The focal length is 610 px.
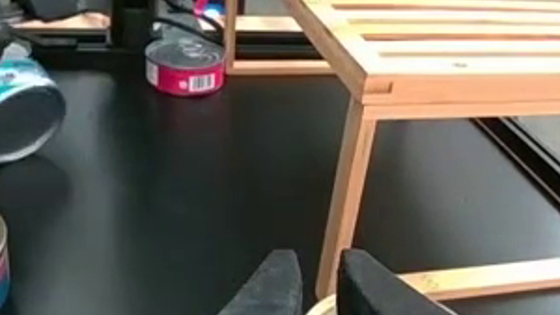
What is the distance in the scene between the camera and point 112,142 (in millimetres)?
544

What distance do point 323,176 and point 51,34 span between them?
0.398 m

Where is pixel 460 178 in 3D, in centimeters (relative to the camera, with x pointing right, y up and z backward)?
(16.4, -1.9, -55.3)

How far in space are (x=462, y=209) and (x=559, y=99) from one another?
188mm

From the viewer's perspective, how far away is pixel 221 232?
1.462 ft

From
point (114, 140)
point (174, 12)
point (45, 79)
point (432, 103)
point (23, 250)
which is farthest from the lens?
point (174, 12)

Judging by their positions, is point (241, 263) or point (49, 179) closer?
point (241, 263)

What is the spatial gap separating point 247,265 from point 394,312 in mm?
344

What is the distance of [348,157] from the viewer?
335 mm

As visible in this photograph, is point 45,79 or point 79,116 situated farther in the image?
point 79,116

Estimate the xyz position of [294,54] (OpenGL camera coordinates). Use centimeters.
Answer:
(1.7, 12.8, -76.4)

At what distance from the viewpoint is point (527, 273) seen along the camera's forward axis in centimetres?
43.1

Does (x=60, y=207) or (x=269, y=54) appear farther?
(x=269, y=54)

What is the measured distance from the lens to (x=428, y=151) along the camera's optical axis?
0.589 meters

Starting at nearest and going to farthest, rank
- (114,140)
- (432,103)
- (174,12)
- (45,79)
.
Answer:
(432,103) → (45,79) → (114,140) → (174,12)

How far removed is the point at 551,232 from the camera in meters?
0.493

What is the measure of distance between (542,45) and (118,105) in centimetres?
40.3

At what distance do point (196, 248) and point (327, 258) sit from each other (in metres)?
0.102

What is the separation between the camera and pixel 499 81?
1.048 ft

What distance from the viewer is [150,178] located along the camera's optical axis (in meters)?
0.498

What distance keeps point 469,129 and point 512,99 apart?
328mm

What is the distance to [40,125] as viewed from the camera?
1.616 ft

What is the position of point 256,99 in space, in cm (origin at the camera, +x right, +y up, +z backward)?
(-2.5, 6.2, -65.4)
